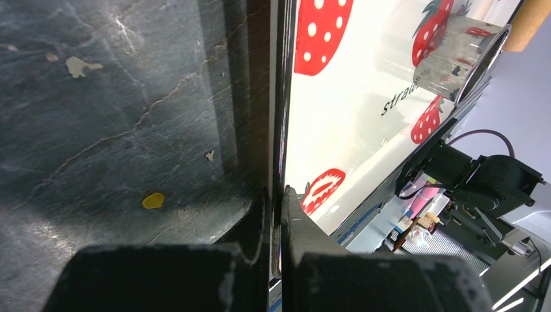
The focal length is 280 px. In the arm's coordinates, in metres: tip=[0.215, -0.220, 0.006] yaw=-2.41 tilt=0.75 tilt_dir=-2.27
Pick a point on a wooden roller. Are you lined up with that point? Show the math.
Wooden roller: at (519, 36)
Going straight down, the gripper lands at: (271, 188)
Offset right in the picture ≈ 0.368 m
Offset up in the picture ≈ -0.012 m (measured in the arm's xy plane; from this camera angle, the point appears above the landing spot)
Picture right, in the arm's axes = (cos(yaw), sin(yaw)) = (cos(-2.41), sin(-2.41)) = (-0.744, -0.668)
Picture up, in the arm's axes = (-sin(yaw), cos(yaw)) = (0.668, -0.744)
Move = offset right · picture right + offset up · picture up = 0.368 · (-0.744, -0.668) + (-0.012) · (0.668, -0.744) = (-0.282, -0.237) m
Goal = tip + move = (0.215, -0.220) + (-0.282, -0.237) = (-0.067, -0.457) m
Distance to move = √((-0.282)² + (-0.237)²) = 0.368 m
Lined up (within 0.02 m)? 0.368 ≥ 0.02, so no
